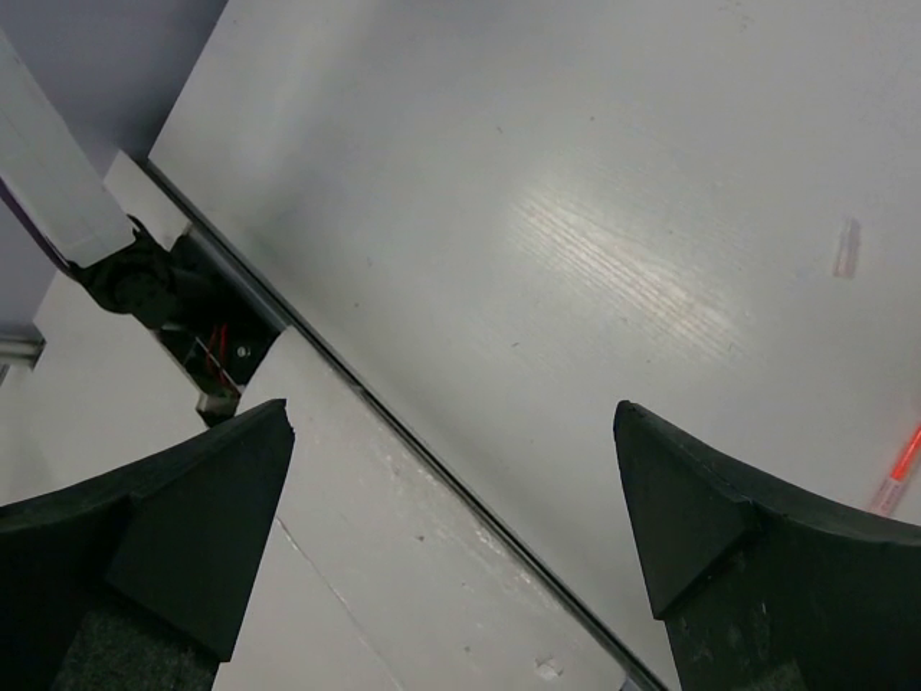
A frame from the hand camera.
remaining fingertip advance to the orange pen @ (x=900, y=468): 6.6 centimetres
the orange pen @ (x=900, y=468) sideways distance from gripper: right 24.2 centimetres
